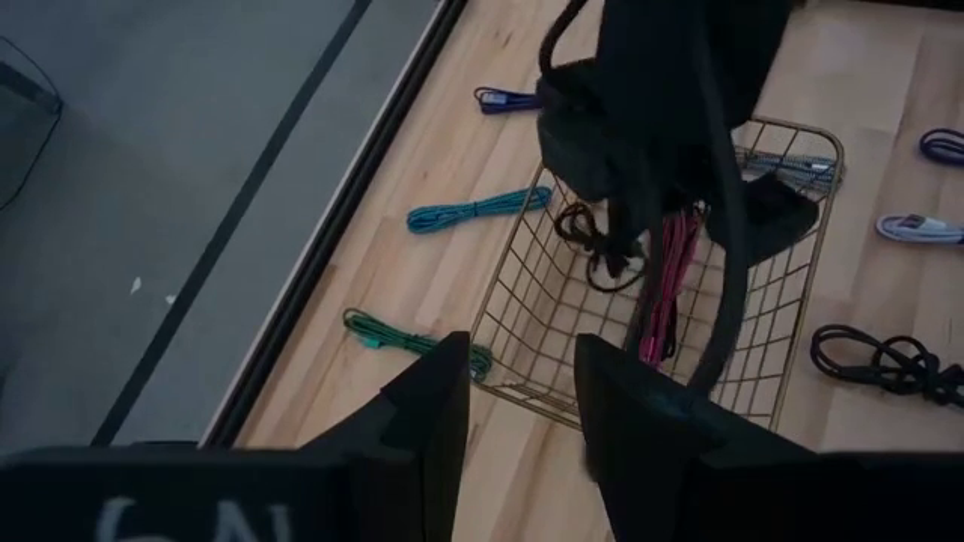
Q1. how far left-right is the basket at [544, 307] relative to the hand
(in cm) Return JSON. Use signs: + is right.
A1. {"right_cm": 5.0}

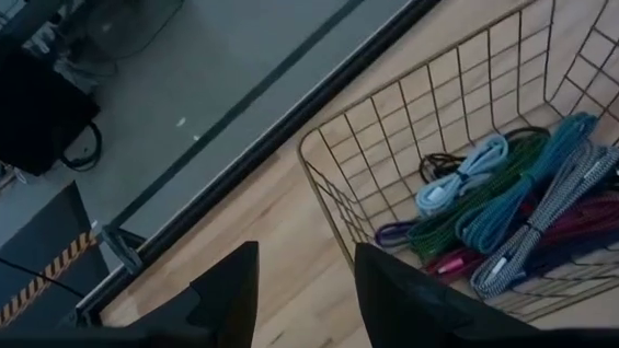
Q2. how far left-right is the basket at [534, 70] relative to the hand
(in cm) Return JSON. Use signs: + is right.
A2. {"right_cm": 28.1}

